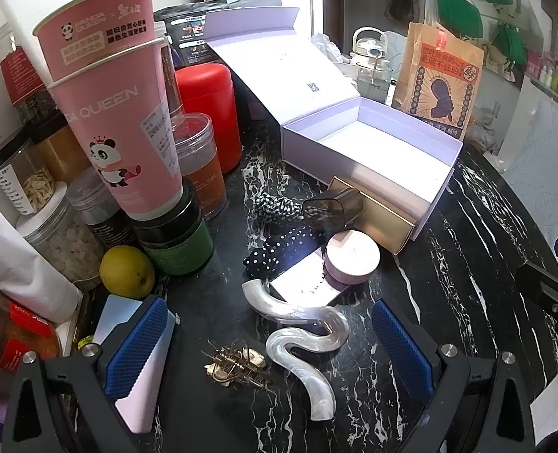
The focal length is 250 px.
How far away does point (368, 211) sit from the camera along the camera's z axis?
0.240m

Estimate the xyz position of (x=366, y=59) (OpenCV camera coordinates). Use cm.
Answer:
(22.5, -41.8, 49.4)

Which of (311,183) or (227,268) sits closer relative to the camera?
(227,268)

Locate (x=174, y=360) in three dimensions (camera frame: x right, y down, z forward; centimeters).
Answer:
(-9.2, 12.0, 18.5)

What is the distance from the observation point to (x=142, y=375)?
146 mm

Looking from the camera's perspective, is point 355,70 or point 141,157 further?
point 355,70

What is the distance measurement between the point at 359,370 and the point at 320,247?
0.124 m

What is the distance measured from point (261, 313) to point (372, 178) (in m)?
0.190

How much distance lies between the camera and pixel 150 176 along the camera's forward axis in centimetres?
16.0

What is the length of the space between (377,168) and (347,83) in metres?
0.204

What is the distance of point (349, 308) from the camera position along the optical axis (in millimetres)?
217

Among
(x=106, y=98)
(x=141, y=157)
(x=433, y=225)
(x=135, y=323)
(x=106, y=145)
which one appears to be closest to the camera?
(x=135, y=323)

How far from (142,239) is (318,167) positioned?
23.4 cm

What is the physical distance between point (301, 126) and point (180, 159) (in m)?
0.207

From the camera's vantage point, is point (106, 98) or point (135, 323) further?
point (106, 98)

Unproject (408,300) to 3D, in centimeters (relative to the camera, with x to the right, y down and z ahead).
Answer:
(13.1, 7.4, 21.7)

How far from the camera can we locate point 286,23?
0.394 metres

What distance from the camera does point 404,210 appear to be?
0.253 metres

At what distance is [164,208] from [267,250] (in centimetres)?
10.5

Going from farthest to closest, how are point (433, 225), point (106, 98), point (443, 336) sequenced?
point (433, 225) > point (443, 336) > point (106, 98)

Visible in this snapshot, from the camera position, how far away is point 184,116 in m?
0.250

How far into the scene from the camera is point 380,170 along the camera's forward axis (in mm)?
349

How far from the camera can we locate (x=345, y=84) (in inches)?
16.35
